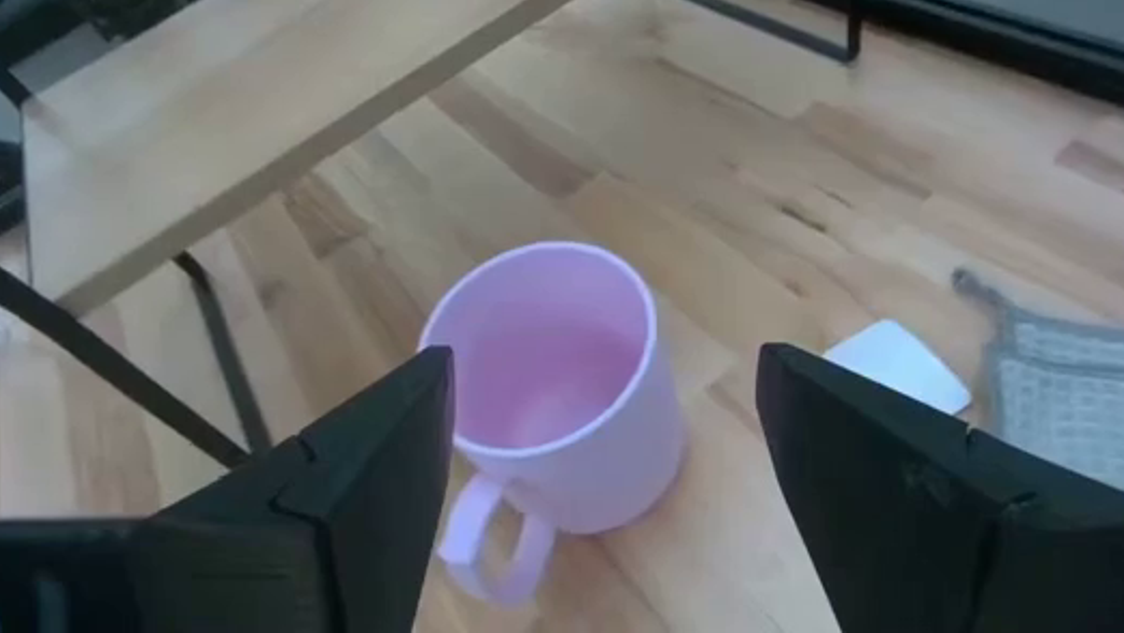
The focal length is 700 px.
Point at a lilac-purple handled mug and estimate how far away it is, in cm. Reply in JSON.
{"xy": [567, 408], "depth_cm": 31.3}
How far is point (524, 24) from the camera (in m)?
0.286
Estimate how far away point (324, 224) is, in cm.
46.9
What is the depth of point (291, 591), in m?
0.051
